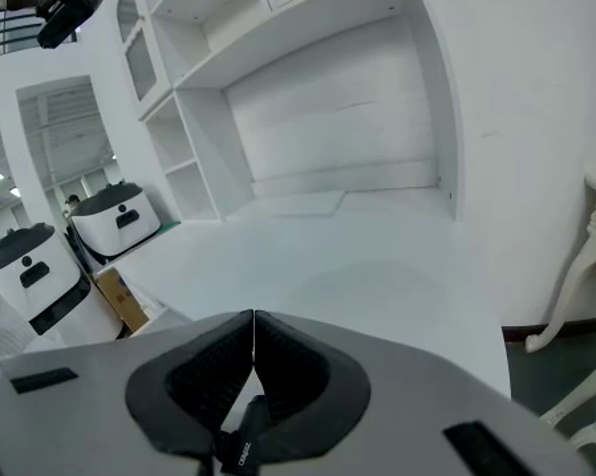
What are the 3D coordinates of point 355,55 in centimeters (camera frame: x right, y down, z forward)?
(19.4, -52.1, 45.3)

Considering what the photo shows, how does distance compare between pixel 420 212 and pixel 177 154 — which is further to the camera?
pixel 177 154

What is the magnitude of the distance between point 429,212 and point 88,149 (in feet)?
16.225

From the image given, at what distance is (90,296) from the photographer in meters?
0.746

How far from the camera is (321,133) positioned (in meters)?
0.623

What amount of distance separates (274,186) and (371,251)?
1.700ft

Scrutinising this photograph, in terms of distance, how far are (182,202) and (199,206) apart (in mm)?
96

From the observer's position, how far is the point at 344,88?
0.521 m

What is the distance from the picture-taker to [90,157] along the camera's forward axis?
2.427 meters

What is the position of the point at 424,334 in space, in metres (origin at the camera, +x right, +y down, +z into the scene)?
(0.151, 0.114, 0.218)

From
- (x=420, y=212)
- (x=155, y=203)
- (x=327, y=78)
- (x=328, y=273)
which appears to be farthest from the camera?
(x=155, y=203)

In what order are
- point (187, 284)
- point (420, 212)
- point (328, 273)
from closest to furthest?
1. point (328, 273)
2. point (187, 284)
3. point (420, 212)

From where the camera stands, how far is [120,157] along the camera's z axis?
4.224 ft

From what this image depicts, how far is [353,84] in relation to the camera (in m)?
0.506

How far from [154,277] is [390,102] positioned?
831mm

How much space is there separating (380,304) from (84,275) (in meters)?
1.431

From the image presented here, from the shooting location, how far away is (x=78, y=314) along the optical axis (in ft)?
2.151

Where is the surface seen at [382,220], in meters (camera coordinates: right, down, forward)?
(0.201, -0.038, 0.470)

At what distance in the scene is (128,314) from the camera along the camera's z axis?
81.1 centimetres

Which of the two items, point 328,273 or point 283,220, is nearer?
point 328,273

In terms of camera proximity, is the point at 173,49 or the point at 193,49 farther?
the point at 193,49

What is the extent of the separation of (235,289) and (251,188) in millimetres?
564

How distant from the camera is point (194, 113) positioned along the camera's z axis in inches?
21.29
